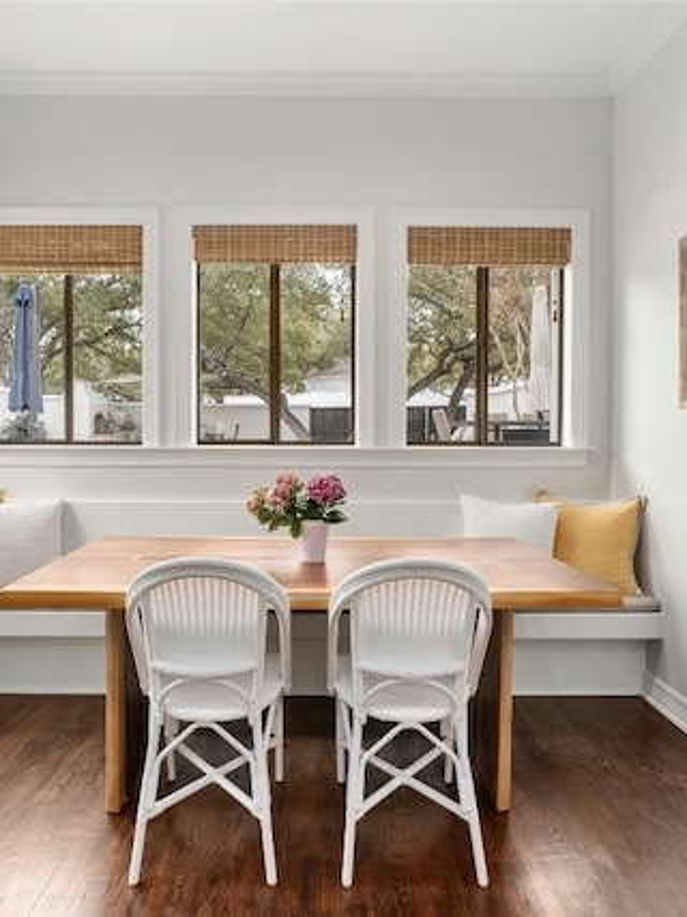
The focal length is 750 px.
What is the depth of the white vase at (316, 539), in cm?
268.0
